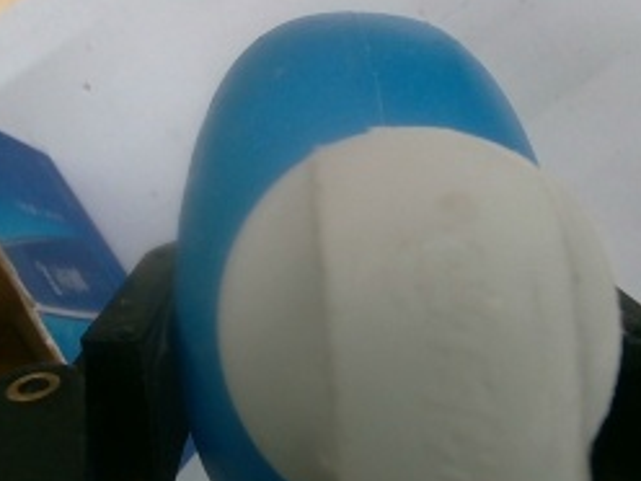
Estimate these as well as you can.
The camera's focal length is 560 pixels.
Which of the two, the spot at column 174, row 151 or the spot at column 127, row 386, is further from the camera?
the spot at column 174, row 151
Depth of the spot at column 461, row 440 from the viewer?
5.3 centimeters
20 centimeters: is the spot at column 140, row 246 farther than that from the camera? Answer yes or no.
yes
what is distance of the spot at column 515, row 427 to the camera
5.3 centimeters
I want to know how far the spot at column 19, row 218 is from the camera.
30.6 centimeters
I want to know how far the spot at column 94, row 197 is from the camera.
42.9 centimeters
If you measured straight from the spot at column 140, row 246 to the spot at column 19, row 218 with a ruler, what would you get?
12.4 centimeters
